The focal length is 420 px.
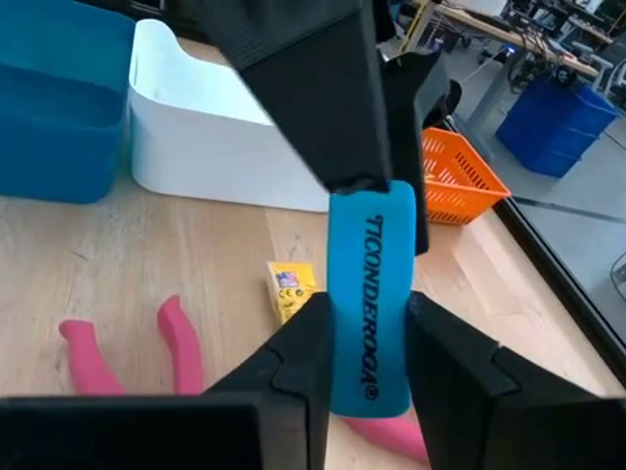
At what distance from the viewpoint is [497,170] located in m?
2.850

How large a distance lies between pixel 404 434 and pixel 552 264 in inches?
11.63

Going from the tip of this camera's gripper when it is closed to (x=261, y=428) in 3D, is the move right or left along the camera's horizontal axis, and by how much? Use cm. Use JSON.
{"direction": "left", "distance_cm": 1.8}

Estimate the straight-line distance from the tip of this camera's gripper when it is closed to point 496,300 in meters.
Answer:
0.321

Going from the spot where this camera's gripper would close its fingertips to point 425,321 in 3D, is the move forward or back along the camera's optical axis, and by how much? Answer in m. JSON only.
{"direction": "back", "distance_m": 0.023}

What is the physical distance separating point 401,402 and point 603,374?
363mm

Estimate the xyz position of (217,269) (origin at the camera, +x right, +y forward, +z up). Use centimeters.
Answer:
(-6.7, 29.7, -2.4)

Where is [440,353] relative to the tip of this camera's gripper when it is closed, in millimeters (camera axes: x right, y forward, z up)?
(9, -33, -3)

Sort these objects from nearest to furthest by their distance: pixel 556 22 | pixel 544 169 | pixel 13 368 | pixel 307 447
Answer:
pixel 307 447
pixel 13 368
pixel 544 169
pixel 556 22

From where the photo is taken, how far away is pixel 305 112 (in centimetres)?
8.6

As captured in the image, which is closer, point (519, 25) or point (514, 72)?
point (519, 25)

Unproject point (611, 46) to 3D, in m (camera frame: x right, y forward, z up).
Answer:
(3.205, 4.401, 2.028)

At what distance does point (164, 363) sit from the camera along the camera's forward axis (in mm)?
236

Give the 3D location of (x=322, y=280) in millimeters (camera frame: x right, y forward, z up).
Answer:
(8, 326, -35)

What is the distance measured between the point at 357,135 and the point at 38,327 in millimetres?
221

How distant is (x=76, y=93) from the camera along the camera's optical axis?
1.241 ft

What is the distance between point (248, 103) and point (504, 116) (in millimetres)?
3480

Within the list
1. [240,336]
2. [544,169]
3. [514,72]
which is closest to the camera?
[240,336]

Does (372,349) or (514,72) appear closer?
(372,349)

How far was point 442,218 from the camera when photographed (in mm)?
435

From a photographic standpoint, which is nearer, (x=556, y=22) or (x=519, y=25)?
(x=519, y=25)

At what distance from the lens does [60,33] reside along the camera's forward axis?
1.186 feet

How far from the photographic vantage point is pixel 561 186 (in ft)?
10.190

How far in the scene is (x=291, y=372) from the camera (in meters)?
0.065

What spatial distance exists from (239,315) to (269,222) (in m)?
0.098

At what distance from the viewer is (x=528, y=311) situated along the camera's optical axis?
0.392 meters
